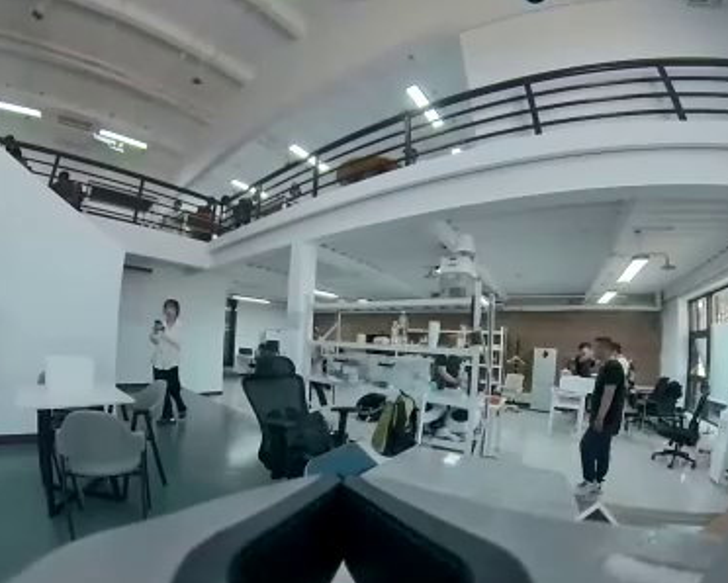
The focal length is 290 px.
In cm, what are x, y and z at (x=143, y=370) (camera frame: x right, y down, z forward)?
(-392.8, 133.8, 433.0)

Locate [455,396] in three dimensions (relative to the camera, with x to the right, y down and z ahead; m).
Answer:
(0.811, 0.903, 2.445)

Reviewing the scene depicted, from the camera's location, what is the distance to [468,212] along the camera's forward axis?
2.47 meters

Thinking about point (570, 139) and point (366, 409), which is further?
point (366, 409)

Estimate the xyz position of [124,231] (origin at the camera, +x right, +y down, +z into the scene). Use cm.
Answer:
(-347.9, -98.1, 357.0)

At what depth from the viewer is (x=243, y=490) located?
1.77 meters

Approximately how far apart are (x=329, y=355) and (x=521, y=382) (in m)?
4.90

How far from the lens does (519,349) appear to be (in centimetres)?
607.4

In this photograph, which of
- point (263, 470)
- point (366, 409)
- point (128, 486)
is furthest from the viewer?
point (366, 409)

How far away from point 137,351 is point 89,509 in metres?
3.95

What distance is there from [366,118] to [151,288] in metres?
5.29

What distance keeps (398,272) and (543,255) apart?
2622mm

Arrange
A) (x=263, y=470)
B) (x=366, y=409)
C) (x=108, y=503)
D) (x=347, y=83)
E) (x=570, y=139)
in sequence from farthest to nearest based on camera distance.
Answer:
(x=347, y=83), (x=366, y=409), (x=263, y=470), (x=570, y=139), (x=108, y=503)

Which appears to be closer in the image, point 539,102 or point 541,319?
point 539,102

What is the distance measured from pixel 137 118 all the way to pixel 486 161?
728.2cm

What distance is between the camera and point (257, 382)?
1856mm

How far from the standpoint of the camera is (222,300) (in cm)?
579.1

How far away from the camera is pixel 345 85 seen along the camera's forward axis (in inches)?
157.13

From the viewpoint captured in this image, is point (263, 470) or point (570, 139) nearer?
point (570, 139)

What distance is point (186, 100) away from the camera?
5.09m

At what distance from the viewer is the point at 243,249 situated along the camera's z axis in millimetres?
4149

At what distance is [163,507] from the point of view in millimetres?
1338

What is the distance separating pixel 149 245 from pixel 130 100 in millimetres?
3778
